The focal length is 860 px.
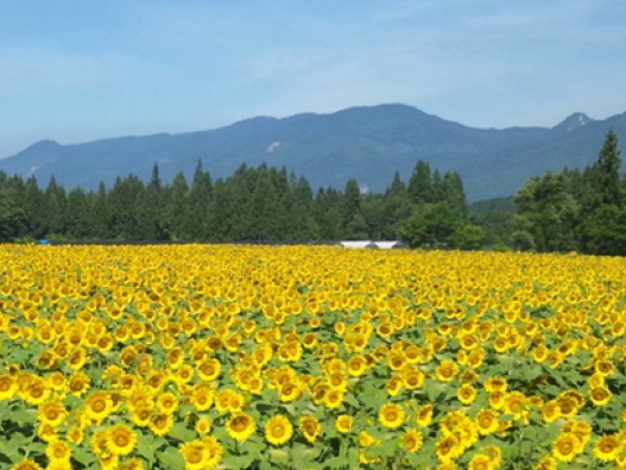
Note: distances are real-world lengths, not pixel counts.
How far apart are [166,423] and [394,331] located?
7156 millimetres

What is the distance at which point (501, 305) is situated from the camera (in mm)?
15839

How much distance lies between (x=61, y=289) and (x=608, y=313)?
27.7 feet

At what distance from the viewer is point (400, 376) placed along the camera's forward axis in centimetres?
713

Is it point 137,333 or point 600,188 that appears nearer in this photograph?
point 137,333

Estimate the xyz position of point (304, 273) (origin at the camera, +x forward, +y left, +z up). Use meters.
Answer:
(19.64, 0.23, -0.88)

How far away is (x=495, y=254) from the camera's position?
43.2m

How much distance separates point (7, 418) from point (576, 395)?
4.23m

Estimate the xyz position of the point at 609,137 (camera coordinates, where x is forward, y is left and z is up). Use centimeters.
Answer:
(7149, -2215, 722)

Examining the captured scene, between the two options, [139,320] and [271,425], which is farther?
[139,320]

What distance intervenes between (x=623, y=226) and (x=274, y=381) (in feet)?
193

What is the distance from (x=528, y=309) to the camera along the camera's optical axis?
15544 millimetres

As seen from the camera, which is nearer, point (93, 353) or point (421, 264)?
point (93, 353)

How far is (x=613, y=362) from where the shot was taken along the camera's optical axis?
10.5 metres

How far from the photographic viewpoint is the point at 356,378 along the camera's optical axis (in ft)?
26.0

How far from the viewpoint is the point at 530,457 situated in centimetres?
597

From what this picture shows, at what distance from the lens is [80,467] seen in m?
4.60

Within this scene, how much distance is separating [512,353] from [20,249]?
23631 mm

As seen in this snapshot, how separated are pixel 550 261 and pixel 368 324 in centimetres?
2605

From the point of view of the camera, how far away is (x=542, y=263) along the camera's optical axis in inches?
1293

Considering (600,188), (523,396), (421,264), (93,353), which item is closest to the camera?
(523,396)

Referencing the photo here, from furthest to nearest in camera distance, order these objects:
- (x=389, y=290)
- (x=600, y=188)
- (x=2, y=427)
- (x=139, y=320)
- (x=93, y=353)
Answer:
(x=600, y=188), (x=389, y=290), (x=139, y=320), (x=93, y=353), (x=2, y=427)

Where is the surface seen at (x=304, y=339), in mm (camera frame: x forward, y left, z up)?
(10154, 115, -1236)
